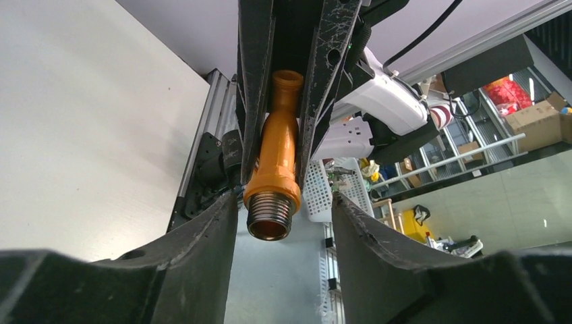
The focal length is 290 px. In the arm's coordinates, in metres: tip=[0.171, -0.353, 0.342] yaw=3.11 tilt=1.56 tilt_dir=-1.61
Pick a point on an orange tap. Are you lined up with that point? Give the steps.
Orange tap: pixel (272, 200)
Going straight down, the gripper lands at: (37, 300)
Gap right in the picture: about -0.016 m (as if seen from straight overhead; perspective puts the point's pixel right of the landing spot)
Gap up in the picture: about -0.011 m (as if seen from straight overhead; perspective puts the point's pixel above the landing spot)
Picture right, in the arm's axes = (cos(yaw), sin(yaw)) = (cos(3.11), sin(3.11)) = (-1.000, 0.032)
Picture up, in the arm's axes = (-sin(yaw), cos(yaw)) = (-0.032, -1.000)
Move = gap right * picture right + gap up * picture up = -0.016 * (-1.000, 0.032) + (-0.011) * (-0.032, -1.000) = (0.016, 0.010) m
New position = tip + move = (0.171, -0.353) + (0.016, 0.010) = (0.187, -0.343) m
Length of the move = sqrt(0.016^2 + 0.010^2) = 0.019 m
Lined up (within 0.02 m)? 0.019 < 0.02, so yes
